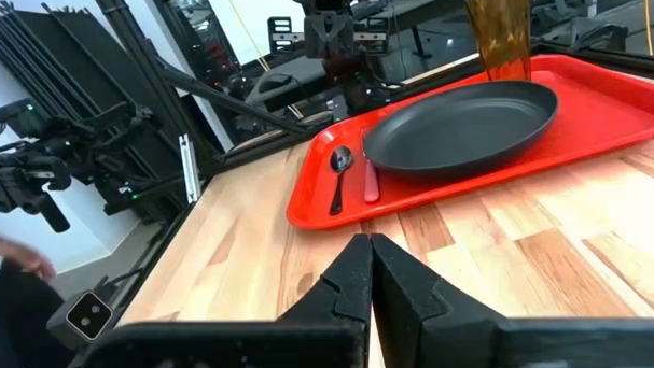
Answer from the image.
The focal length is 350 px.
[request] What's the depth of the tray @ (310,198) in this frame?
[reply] 50.9 cm
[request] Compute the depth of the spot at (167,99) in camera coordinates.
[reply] 70.6 cm
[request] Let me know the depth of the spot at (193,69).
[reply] 352.6 cm
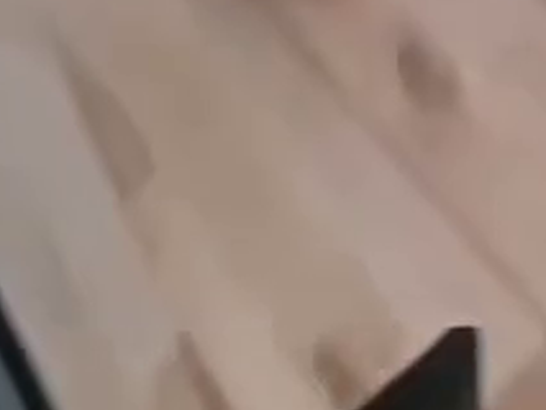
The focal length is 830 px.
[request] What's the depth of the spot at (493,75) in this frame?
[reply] 27.9 cm
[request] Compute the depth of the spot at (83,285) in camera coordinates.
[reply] 43.6 cm
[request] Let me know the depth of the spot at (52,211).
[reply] 45.8 cm
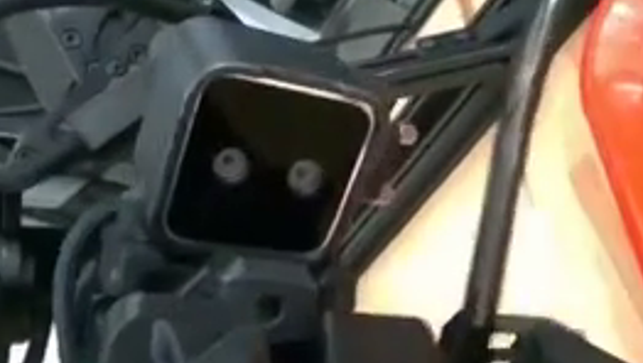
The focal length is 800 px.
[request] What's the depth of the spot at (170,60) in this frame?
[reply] 18.0 cm
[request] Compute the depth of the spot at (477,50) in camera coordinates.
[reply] 45.8 cm
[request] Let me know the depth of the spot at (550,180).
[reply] 41.2 cm
